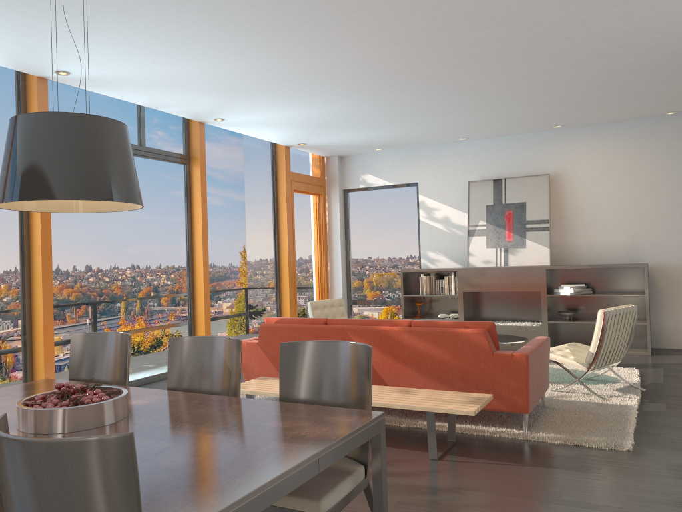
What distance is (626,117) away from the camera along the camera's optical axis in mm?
8018

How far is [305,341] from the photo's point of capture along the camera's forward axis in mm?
2788

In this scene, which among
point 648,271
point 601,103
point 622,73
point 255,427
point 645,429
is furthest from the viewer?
point 648,271

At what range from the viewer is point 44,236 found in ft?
18.1

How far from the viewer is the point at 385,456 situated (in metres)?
2.42

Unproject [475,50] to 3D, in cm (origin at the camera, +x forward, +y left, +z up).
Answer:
(520, -118, 176)

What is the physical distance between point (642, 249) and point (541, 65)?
3762 millimetres

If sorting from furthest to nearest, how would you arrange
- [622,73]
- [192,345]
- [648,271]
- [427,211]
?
1. [427,211]
2. [648,271]
3. [622,73]
4. [192,345]

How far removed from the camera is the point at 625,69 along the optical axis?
5.87 m

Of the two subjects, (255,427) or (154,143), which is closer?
(255,427)

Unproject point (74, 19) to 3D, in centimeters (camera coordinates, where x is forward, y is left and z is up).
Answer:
(427, 192, 167)

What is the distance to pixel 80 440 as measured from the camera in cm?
131

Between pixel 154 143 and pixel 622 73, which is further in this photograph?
pixel 154 143

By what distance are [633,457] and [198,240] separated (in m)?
5.38

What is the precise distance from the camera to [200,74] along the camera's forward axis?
561 centimetres

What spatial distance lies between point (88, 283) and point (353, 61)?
3.52 meters

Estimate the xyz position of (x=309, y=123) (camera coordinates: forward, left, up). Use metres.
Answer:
(7.72, 0.41, 1.67)

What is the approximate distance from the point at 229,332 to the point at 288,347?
5563 millimetres

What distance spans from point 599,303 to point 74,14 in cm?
726

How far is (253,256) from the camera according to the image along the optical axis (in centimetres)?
869

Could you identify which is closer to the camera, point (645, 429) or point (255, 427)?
point (255, 427)

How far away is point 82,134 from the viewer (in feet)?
7.50

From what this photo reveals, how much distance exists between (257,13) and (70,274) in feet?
11.0
